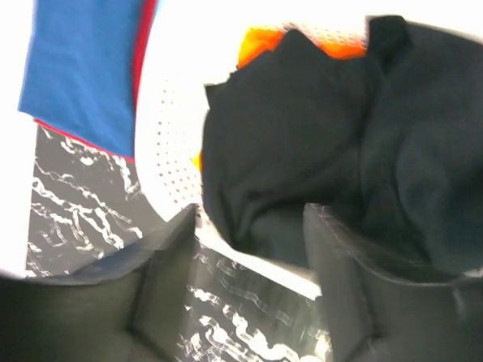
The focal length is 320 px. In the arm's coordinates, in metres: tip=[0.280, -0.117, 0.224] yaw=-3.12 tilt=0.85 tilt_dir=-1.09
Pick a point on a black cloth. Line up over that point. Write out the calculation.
Black cloth: pixel (392, 136)
Going straight down, the gripper lands at: (321, 177)
Error right in the picture: about 0.052 m
Error up in the picture: about 0.032 m
Picture right, in the arm's axes = (cos(yaw), sin(yaw)) = (cos(-3.12), sin(-3.12)) = (-1.000, -0.022)
Picture up, in the arm's axes = (-sin(yaw), cos(yaw)) = (0.022, -1.000)
Move = error right * picture right + error up * picture up = 0.052 * (-1.000, -0.022) + 0.032 * (0.022, -1.000) = (-0.051, -0.033) m
Goal = tip + move = (0.280, -0.117) + (-0.051, -0.033) = (0.229, -0.150) m
Length of the move = sqrt((-0.051)^2 + (-0.033)^2) = 0.061 m
Already lined up (within 0.02 m)? 0.061 >= 0.02, so no
